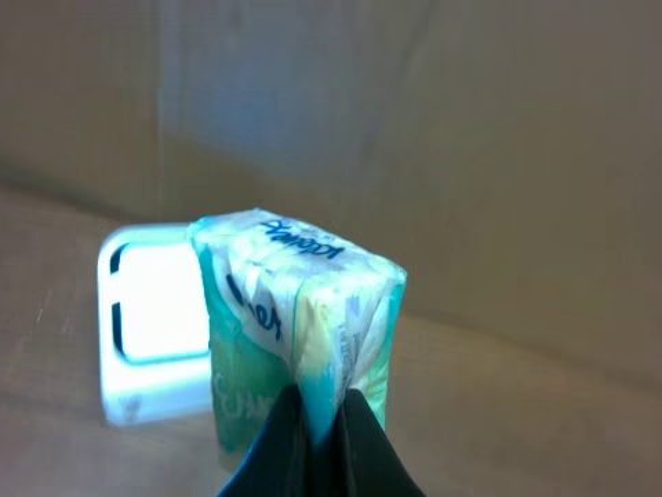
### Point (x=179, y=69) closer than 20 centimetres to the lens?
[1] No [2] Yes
1

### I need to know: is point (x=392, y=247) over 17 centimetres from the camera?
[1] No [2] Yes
2

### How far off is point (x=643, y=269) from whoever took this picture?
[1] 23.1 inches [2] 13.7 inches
2

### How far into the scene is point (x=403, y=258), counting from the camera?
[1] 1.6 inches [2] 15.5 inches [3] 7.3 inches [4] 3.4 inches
2

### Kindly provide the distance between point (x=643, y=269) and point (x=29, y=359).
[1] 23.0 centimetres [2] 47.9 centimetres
2

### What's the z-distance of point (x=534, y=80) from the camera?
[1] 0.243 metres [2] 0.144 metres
1

